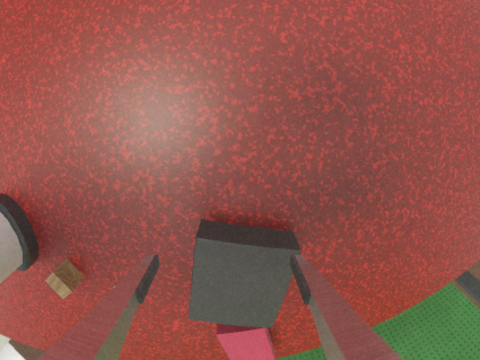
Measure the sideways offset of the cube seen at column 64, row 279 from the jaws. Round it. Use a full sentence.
In the left-right direction, the cube seen at column 64, row 279 is displaced from the claw by 16cm to the left.

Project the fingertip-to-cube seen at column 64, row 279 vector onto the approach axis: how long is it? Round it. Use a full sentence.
Ignoring sideways offset, the cube seen at column 64, row 279 is ahead of the fingertips along the gripper's pointing direction by 4cm.

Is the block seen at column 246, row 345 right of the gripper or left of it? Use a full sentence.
In this image, the block seen at column 246, row 345 sits on the gripper's right.

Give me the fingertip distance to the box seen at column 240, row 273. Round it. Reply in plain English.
Distance from the fingertips to the box seen at column 240, row 273: 4cm.

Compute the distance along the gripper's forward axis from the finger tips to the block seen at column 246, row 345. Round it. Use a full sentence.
To be level with the block seen at column 246, row 345, the gripper must still advance 3cm.

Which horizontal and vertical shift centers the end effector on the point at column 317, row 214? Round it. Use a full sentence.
The planar move that aligns the end effector with the point at column 317, row 214 is 7cm to the right and 0cm up.

